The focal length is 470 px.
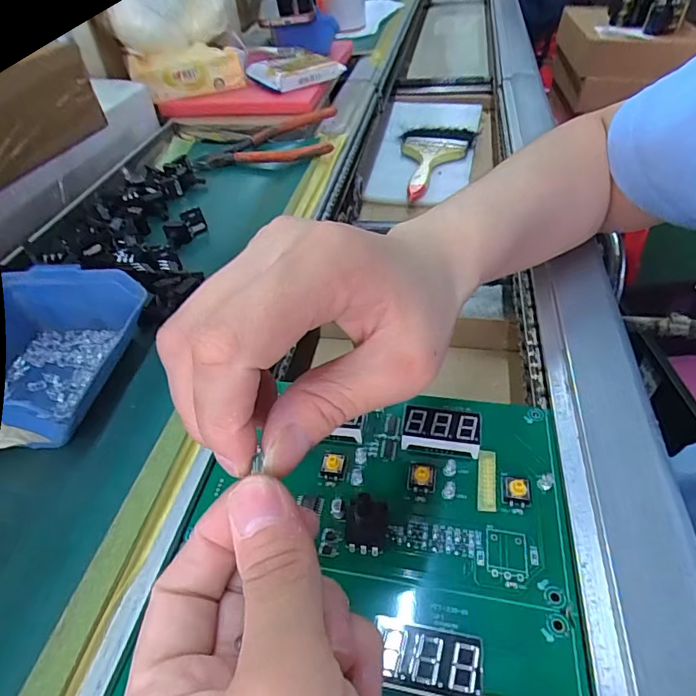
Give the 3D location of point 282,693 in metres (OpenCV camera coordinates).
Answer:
(-0.012, 0.065, 0.088)

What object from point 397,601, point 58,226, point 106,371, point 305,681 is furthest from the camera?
point 58,226

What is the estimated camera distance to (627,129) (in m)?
0.262

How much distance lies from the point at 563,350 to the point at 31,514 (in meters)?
0.290

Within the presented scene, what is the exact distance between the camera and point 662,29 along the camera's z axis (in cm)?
100.2

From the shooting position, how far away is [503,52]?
2.058 metres

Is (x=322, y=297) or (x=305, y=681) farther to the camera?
(x=322, y=297)

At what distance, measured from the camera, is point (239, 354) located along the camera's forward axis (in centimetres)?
11.7

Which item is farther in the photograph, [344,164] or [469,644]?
[344,164]

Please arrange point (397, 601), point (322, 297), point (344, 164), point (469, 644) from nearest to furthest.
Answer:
1. point (322, 297)
2. point (469, 644)
3. point (397, 601)
4. point (344, 164)

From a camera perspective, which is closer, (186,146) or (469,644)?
(469,644)

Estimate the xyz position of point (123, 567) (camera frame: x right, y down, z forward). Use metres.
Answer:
(-0.093, 0.091, 0.194)

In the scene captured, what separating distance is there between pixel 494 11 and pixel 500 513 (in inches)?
87.02

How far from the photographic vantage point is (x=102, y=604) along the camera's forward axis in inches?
7.27

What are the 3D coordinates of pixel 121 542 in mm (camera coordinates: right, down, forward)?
(-97, 84, 201)

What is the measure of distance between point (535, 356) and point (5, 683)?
0.288 metres

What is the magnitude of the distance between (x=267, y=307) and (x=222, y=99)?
0.575m

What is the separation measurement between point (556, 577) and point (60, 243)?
1.319 ft

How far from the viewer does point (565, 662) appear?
6.75 inches

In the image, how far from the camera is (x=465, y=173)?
0.674 metres

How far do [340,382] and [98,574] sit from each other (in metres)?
0.140

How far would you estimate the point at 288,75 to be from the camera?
587mm

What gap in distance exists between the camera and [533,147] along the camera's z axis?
0.940 feet
